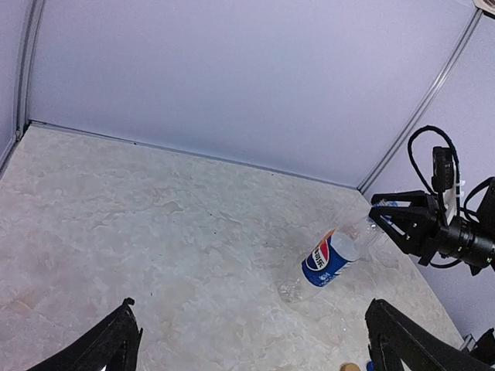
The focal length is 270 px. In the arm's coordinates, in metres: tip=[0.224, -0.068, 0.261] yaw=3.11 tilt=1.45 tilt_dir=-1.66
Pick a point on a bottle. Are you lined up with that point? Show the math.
Bottle: at (343, 246)
Spot straight below the gripper: below the picture
Offset right in the picture ≈ 0.204 m
Offset up in the picture ≈ 0.211 m
Picture right, in the arm's axes = (cos(yaw), sin(yaw)) = (cos(3.11), sin(3.11)) = (-1.000, 0.032)
Picture up, in the arm's axes = (-sin(yaw), cos(yaw)) = (-0.032, -1.000)
Move = offset right × picture right + offset up × picture up = 0.204 × (-1.000, 0.032) + 0.211 × (-0.032, -1.000) = (-0.211, -0.204) m
New position = tip + move = (0.224, -0.068) + (-0.211, -0.204) = (0.013, -0.272) m
Length of the move = √((-0.211)² + (-0.204)²) = 0.293 m
Lined up (within 0.02 m)? 0.293 ≥ 0.02, so no
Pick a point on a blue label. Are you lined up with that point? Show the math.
Blue label: at (323, 264)
Spot straight below the gripper: below the picture
Offset right in the picture ≈ 0.195 m
Offset up in the picture ≈ 0.203 m
Picture right, in the arm's axes = (cos(yaw), sin(yaw)) = (cos(3.11), sin(3.11)) = (-1.000, 0.032)
Picture up, in the arm's axes = (-sin(yaw), cos(yaw)) = (-0.032, -1.000)
Move = offset right × picture right + offset up × picture up = 0.195 × (-1.000, 0.032) + 0.203 × (-0.032, -1.000) = (-0.201, -0.197) m
New position = tip + move = (0.224, -0.068) + (-0.201, -0.197) = (0.023, -0.265) m
Length of the move = √((-0.201)² + (-0.197)²) = 0.281 m
Lined up (within 0.02 m)? 0.281 ≥ 0.02, so no
